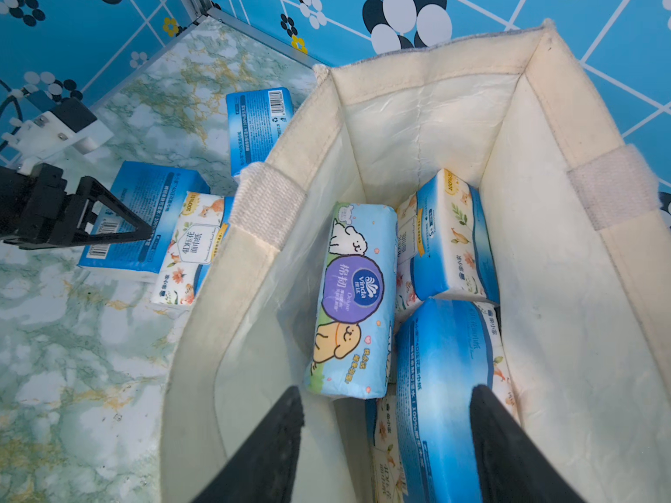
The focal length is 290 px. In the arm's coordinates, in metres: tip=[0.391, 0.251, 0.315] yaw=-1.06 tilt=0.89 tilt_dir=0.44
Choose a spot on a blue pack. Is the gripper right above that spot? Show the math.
Blue pack: pixel (443, 387)
Going straight down, the gripper lands at: (368, 391)
Offset right in the image ~ 0.049 m
Offset up in the image ~ 0.002 m
Image right, in the arm's axes = (cos(yaw), sin(yaw)) = (cos(-1.06), sin(-1.06)) = (0.489, -0.872)
Image up, in the arm's axes = (-sin(yaw), cos(yaw)) = (0.872, 0.489)
Move = offset right * image right + offset up * image up = 0.049 * (0.489, -0.872) + 0.002 * (0.872, 0.489) = (0.026, -0.042) m
Target = tip + move = (0.391, 0.251) + (0.026, -0.042) = (0.417, 0.209) m
Length of the move = sqrt(0.026**2 + (-0.042)**2) = 0.049 m
Lined up (within 0.02 m)? 0.049 >= 0.02, so no
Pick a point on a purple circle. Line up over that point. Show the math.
Purple circle: pixel (354, 297)
Going straight down, the gripper lands at: (368, 391)
Offset right in the image ~ -0.010 m
Offset up in the image ~ 0.050 m
Image right, in the arm's axes = (cos(yaw), sin(yaw)) = (cos(-1.06), sin(-1.06)) = (0.489, -0.872)
Image up, in the arm's axes = (-sin(yaw), cos(yaw)) = (0.872, 0.489)
Move = offset right * image right + offset up * image up = -0.010 * (0.489, -0.872) + 0.050 * (0.872, 0.489) = (0.039, 0.033) m
Target = tip + move = (0.391, 0.251) + (0.039, 0.033) = (0.430, 0.284) m
Length of the move = sqrt(0.039**2 + 0.033**2) = 0.051 m
Lined up before moving (within 0.02 m)? 0.051 >= 0.02, so no
